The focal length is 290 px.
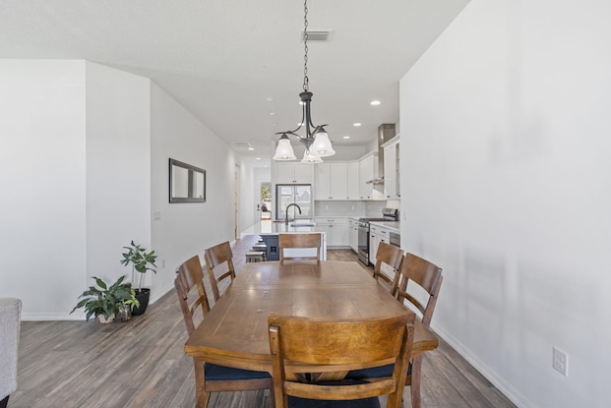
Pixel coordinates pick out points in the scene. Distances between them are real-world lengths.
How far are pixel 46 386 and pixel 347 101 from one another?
171 inches

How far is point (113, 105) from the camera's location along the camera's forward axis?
3.30 m

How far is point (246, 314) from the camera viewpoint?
1297 millimetres

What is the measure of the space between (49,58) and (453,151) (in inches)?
164

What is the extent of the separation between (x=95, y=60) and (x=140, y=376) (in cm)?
314

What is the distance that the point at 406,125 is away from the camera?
341 cm

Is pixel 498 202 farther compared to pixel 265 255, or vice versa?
pixel 265 255

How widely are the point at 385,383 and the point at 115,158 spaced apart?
11.8 feet

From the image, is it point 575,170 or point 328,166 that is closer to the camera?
point 575,170

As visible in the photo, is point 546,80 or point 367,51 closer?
point 546,80

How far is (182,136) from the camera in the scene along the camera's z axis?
4551 mm

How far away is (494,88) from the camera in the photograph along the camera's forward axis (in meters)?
1.97

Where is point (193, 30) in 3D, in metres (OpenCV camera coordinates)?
(-0.99, -1.52, 2.53)

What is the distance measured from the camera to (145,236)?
11.4ft

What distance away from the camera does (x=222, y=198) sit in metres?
7.12

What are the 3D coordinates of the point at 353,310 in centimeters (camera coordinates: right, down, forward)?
(23, 50, 136)

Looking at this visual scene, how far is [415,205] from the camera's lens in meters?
3.21

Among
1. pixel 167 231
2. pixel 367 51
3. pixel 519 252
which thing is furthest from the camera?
pixel 167 231

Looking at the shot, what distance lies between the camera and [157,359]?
2.32 meters

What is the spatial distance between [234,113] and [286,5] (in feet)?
9.48

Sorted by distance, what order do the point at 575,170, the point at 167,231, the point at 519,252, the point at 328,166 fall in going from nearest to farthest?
the point at 575,170
the point at 519,252
the point at 167,231
the point at 328,166

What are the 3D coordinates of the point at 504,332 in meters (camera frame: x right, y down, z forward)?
(1.29, 0.83, 1.89)

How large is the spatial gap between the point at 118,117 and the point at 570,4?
3949mm
